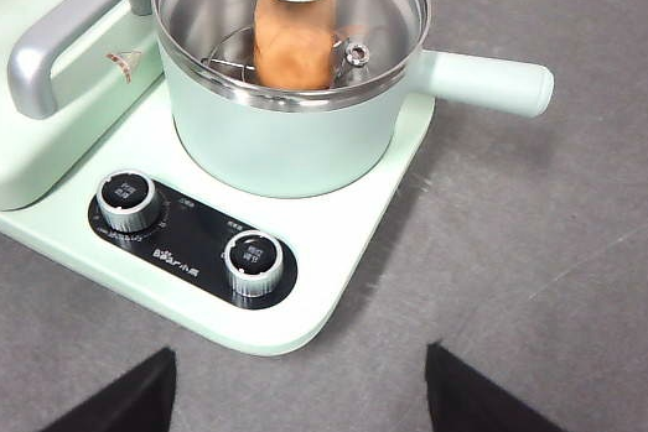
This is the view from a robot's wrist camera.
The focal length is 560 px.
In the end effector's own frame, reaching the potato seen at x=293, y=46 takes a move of 0.4 cm left, 5.5 cm up and 23.5 cm forward.
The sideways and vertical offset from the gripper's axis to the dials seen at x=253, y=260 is 2.7 cm left and 5.6 cm down.
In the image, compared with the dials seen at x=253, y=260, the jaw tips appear lower.
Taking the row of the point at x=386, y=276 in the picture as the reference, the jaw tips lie below it.
